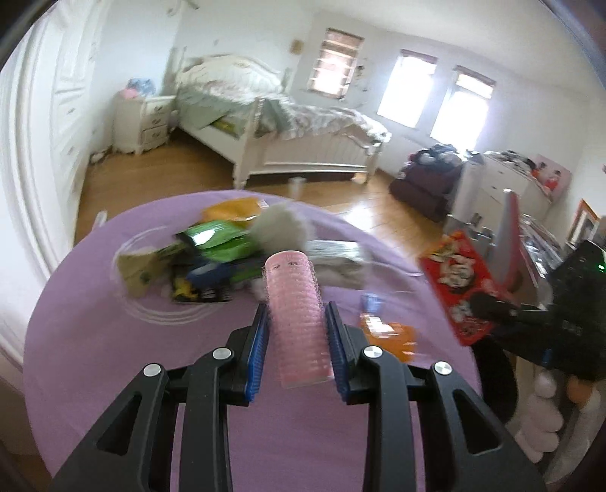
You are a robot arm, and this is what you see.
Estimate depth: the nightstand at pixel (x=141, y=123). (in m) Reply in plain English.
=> The distance from the camera to the nightstand at pixel (x=141, y=123) is 1.692 meters.
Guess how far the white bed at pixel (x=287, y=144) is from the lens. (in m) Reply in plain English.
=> The white bed at pixel (x=287, y=144) is at a depth of 1.658 meters.
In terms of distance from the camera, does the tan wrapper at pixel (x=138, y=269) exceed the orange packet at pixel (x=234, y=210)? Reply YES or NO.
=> NO.
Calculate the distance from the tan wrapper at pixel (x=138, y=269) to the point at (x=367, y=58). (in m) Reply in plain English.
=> Taking depth into account, the tan wrapper at pixel (x=138, y=269) and the point at (x=367, y=58) are 4.791 meters apart.
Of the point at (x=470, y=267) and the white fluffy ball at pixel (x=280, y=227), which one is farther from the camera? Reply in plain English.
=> Given the white fluffy ball at pixel (x=280, y=227) and the point at (x=470, y=267), the farther one from the lens is the white fluffy ball at pixel (x=280, y=227).
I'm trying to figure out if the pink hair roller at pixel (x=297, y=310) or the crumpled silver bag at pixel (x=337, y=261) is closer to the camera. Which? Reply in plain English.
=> Between the pink hair roller at pixel (x=297, y=310) and the crumpled silver bag at pixel (x=337, y=261), the one more in the foreground is the pink hair roller.
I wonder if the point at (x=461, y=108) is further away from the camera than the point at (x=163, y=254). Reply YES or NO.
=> YES.
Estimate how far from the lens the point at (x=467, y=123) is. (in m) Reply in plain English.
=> The photo places the point at (x=467, y=123) at a depth of 2.338 meters.
